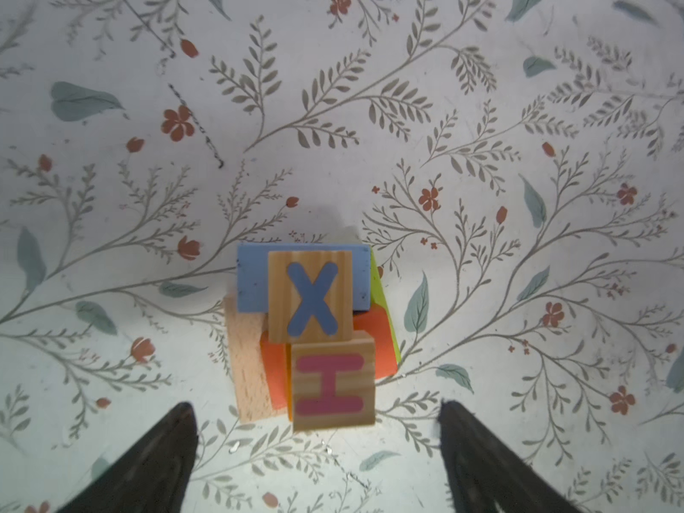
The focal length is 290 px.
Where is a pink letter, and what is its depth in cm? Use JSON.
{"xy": [329, 364], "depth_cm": 9.9}
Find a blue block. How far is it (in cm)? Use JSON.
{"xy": [252, 252], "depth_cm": 12.6}
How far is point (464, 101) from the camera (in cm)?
17.2
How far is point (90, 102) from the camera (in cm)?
14.4
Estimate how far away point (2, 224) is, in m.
0.139
